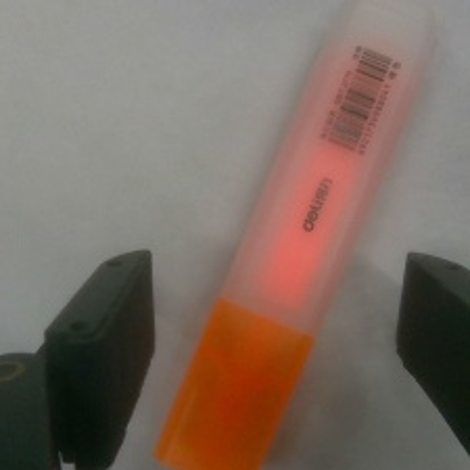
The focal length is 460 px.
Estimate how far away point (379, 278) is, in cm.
11.9
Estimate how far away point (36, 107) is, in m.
0.120
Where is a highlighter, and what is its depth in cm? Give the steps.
Pixel: (335, 151)
Opposite edges: (250, 218), (347, 258)
Size in pixels = sqrt((347 - 250)**2 + (258 - 218)**2) = 105 px
True size ~ 2.4 cm
Distance from the camera = focal length * true size / size in pixels = 460 * 2.4 / 105 = 10.5 cm
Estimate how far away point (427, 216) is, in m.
0.119
